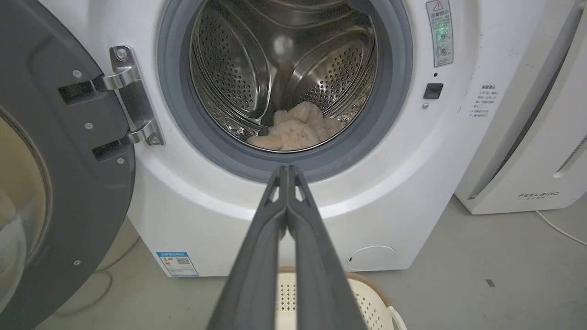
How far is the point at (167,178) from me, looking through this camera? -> approximately 376 millimeters
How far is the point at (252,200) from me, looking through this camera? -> approximately 429 millimeters
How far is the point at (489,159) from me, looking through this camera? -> approximately 645 millimeters
